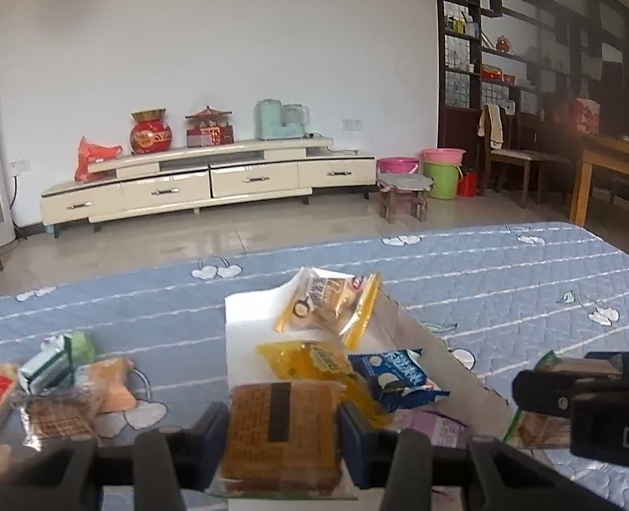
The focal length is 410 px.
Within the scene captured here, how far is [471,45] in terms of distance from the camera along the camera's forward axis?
2.742 m

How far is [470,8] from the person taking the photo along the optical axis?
263.3 cm

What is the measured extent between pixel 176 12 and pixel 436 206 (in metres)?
2.029

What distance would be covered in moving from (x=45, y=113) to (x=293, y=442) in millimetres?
2717

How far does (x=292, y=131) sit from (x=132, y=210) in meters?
1.098

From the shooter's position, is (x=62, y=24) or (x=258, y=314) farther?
(x=62, y=24)

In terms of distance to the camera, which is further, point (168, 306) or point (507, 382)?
point (168, 306)

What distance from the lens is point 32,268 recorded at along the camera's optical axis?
5.779 feet

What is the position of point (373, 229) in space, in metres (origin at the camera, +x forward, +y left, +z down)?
(2.128, -0.307, -0.141)

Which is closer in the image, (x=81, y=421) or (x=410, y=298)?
(x=81, y=421)

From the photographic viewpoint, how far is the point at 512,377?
31.4 cm

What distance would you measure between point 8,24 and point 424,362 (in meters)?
2.909

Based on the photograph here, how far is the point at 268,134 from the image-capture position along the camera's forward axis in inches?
97.26

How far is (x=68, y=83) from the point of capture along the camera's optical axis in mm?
2020

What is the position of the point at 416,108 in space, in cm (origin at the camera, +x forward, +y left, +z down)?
(276.3, -74.1, -107.9)

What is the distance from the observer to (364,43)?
98.25 inches

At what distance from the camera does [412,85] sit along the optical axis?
2698 millimetres

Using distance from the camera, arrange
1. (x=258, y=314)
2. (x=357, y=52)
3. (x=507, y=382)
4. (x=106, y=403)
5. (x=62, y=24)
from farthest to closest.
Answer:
(x=357, y=52) → (x=62, y=24) → (x=258, y=314) → (x=507, y=382) → (x=106, y=403)

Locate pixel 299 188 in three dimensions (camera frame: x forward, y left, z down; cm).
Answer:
(252.0, 8.7, -41.9)

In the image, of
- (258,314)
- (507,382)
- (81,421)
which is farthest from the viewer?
(258,314)

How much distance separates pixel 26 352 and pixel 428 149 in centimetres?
278.9

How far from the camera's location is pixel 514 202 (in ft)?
9.117

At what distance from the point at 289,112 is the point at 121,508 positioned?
2514 millimetres
